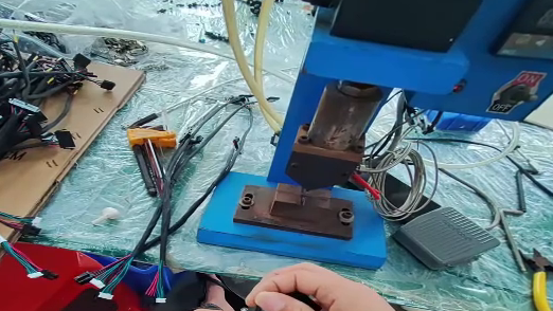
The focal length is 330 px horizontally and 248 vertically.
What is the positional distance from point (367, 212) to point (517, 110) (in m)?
0.176

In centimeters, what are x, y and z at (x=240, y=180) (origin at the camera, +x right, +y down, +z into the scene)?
(-4.4, 3.9, 41.2)

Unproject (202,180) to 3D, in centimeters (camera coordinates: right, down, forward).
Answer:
(-9.6, 4.1, 43.1)

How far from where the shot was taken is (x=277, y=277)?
205 millimetres

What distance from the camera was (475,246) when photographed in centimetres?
36.6

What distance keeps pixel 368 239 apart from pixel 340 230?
0.121 feet

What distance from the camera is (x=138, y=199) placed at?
0.381m

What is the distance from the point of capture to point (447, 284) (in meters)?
0.338

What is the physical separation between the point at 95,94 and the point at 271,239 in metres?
0.444

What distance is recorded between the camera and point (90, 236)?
31.8cm

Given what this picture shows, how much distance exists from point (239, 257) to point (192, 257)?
4.9 centimetres

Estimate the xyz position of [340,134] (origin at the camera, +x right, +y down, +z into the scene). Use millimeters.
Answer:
(46, -17, 266)

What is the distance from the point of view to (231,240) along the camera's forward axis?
13.03 inches

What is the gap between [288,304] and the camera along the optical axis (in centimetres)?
18.8

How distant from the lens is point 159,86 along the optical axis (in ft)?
2.136

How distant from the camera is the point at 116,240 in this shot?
320 mm
